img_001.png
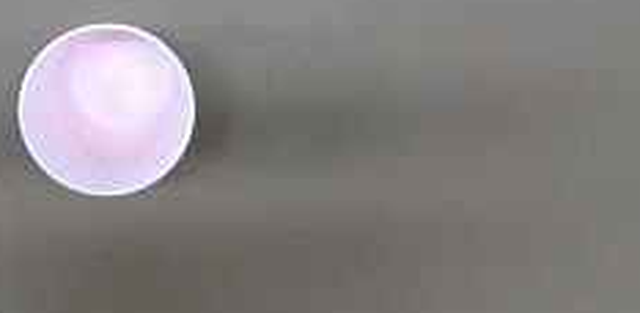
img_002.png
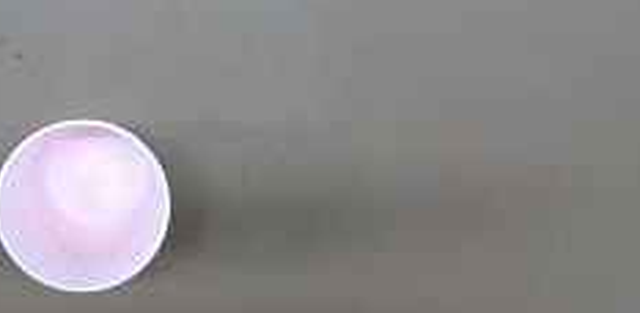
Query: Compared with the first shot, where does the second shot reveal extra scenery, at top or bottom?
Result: top
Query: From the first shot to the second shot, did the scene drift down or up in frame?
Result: down
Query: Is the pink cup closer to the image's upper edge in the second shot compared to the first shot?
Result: no
